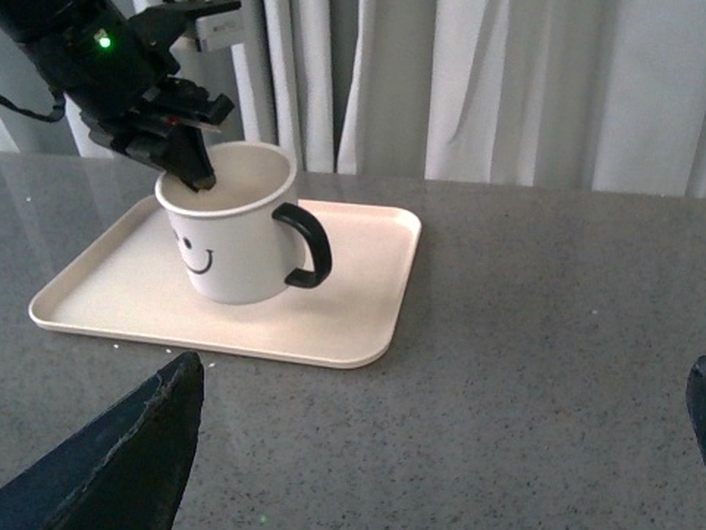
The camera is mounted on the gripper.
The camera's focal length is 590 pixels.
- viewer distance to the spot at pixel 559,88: 59.0 centimeters
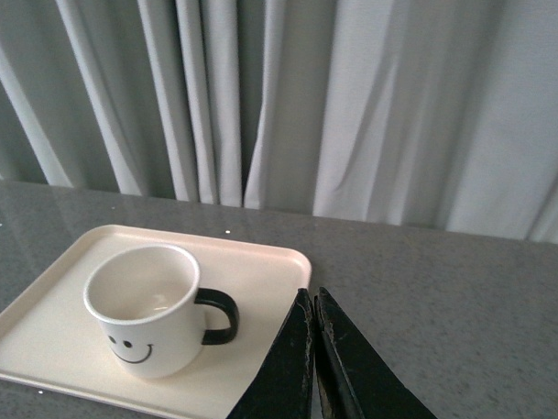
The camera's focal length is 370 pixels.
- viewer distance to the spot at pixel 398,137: 44.5 centimeters
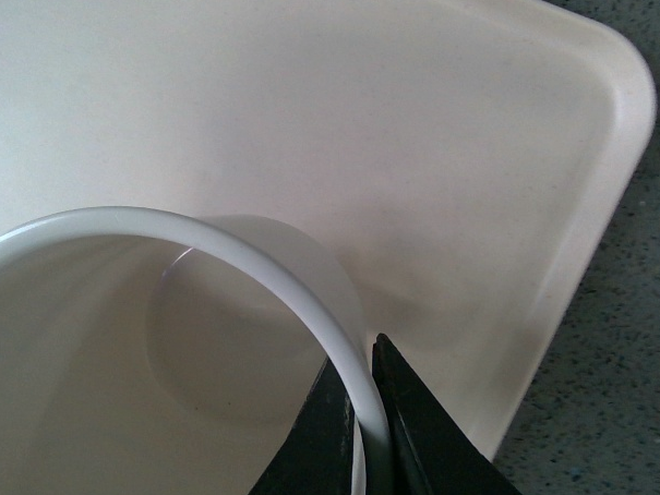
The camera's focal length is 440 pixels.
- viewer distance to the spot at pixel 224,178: 18.5 centimeters
